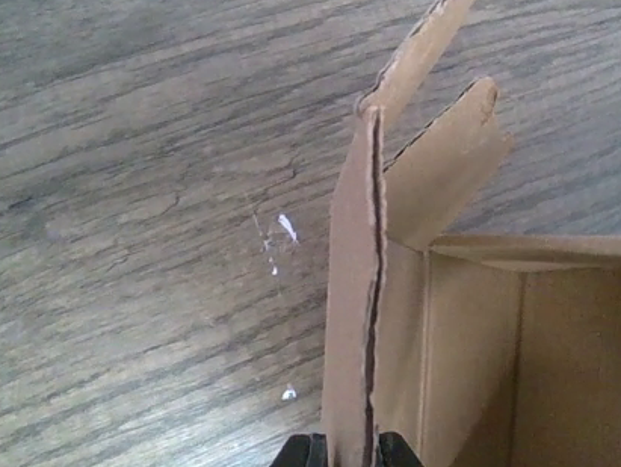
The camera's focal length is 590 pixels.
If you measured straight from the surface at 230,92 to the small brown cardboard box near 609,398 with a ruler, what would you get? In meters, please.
Close to 0.182 m.
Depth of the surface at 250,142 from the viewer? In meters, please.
I'd estimate 0.229 m.
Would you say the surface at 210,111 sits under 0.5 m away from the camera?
yes
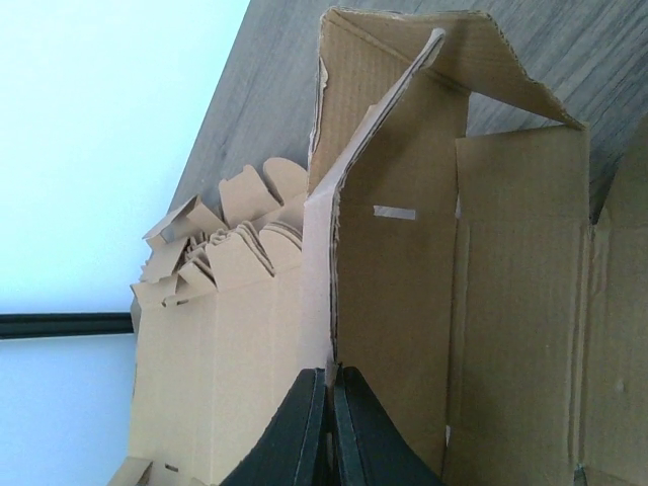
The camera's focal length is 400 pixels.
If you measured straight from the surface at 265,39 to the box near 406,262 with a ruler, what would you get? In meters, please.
Close to 0.340 m.
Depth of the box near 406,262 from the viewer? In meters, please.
I'd estimate 0.172 m.
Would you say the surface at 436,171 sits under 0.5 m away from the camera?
yes
